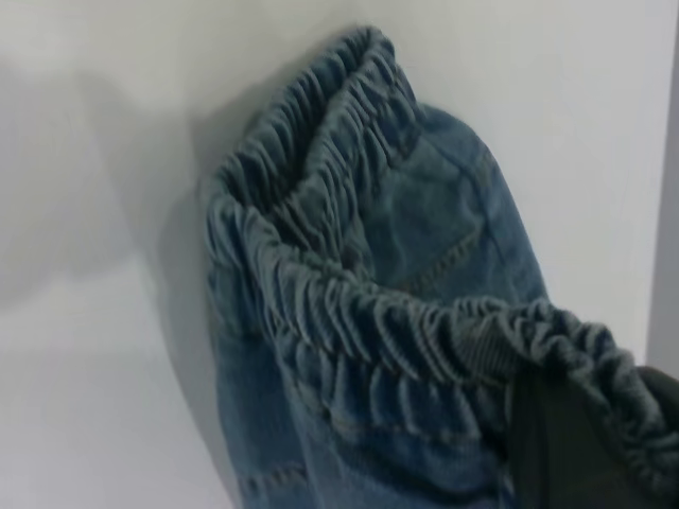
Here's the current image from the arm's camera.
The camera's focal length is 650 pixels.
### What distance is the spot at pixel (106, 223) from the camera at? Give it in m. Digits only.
0.219

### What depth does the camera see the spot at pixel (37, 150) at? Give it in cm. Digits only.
20.0

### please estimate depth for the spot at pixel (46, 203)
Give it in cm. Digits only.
20.5

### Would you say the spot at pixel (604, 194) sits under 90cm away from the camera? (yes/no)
Yes.

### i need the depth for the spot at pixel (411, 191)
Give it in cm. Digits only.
28.2

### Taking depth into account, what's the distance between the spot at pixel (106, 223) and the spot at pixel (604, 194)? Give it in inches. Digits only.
14.0

